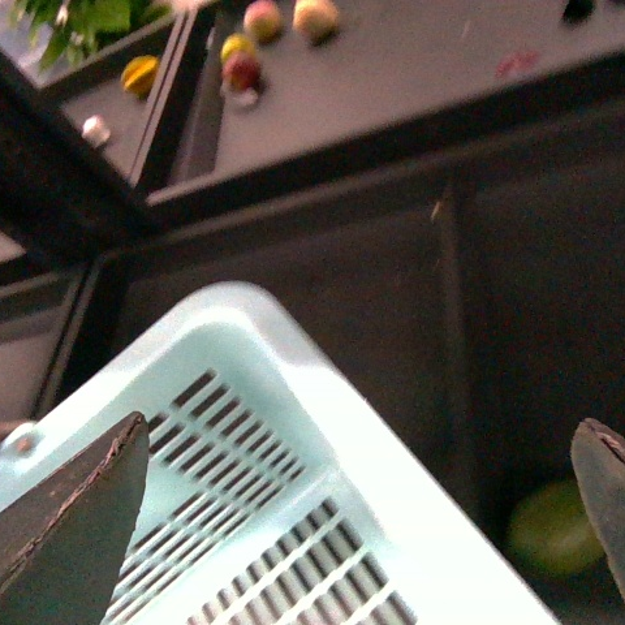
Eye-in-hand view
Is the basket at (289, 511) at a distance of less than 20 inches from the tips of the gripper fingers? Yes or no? yes
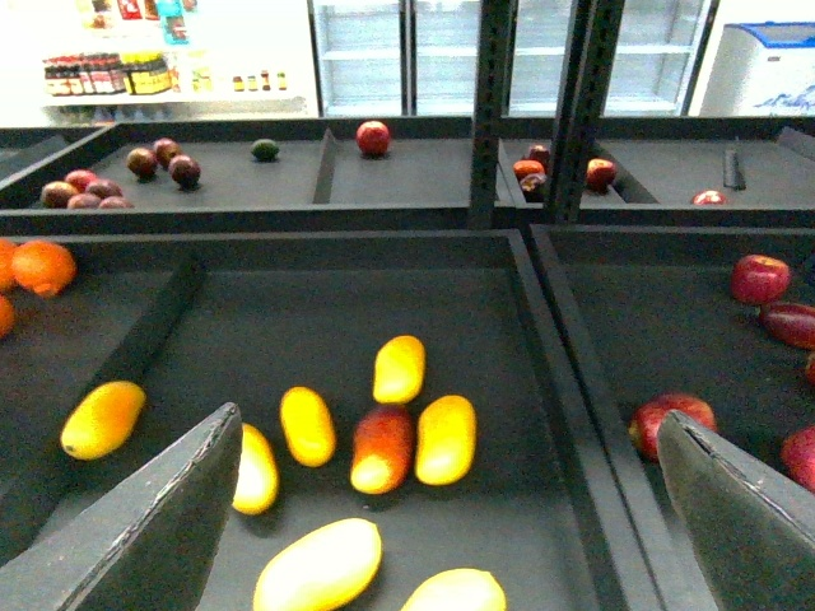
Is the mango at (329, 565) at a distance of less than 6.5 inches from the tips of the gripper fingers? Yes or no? no
